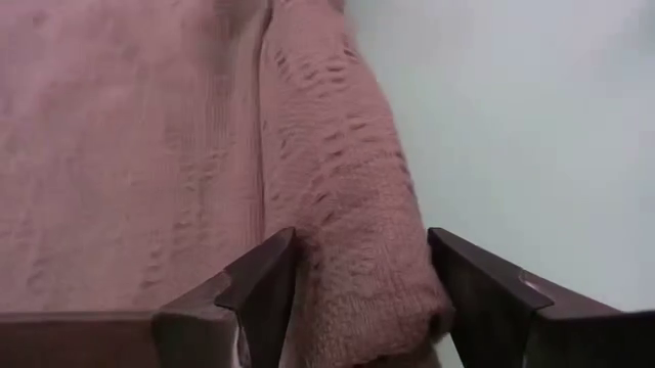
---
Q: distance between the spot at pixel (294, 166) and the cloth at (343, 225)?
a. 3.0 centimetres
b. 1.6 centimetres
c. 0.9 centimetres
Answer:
a
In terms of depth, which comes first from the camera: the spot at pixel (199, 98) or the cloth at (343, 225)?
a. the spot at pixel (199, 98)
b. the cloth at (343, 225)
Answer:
b
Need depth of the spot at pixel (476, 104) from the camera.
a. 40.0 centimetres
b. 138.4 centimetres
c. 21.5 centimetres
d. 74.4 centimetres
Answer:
c
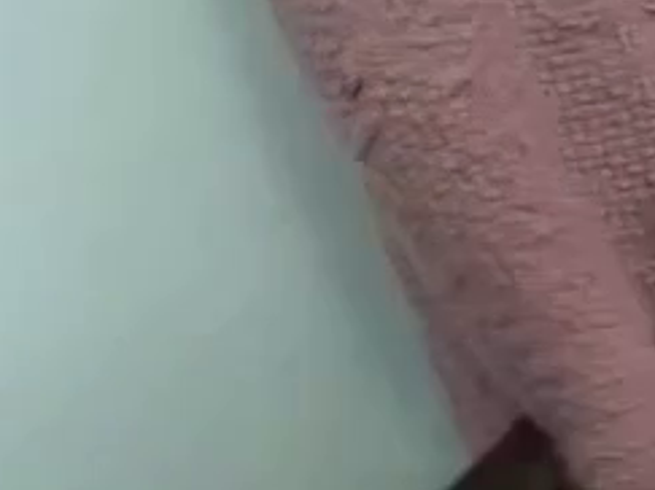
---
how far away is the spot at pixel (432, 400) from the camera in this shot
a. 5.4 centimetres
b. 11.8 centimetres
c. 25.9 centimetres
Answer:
b
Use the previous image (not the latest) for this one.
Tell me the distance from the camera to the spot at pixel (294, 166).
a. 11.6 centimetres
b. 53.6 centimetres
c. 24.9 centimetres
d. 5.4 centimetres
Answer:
a
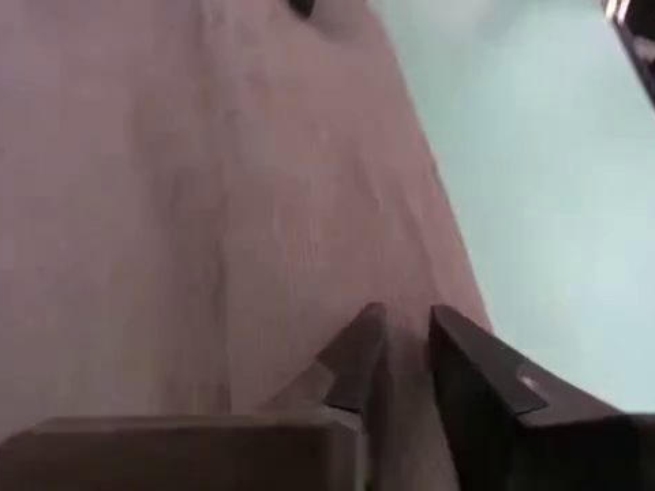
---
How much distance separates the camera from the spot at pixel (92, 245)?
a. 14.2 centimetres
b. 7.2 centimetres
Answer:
a
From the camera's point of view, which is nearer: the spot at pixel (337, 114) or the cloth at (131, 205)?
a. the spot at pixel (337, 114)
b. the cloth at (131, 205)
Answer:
b
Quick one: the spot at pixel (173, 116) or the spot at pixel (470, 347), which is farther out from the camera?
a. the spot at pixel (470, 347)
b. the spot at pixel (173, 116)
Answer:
b
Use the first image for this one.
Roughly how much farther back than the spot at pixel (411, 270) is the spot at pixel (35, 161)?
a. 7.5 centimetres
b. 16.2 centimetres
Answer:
a
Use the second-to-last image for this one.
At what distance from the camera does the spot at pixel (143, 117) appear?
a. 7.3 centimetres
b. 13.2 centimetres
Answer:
b
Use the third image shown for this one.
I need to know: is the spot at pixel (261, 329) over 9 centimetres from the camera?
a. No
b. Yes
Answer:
b
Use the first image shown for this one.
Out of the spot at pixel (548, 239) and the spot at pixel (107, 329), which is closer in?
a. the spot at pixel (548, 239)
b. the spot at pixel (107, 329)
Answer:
b
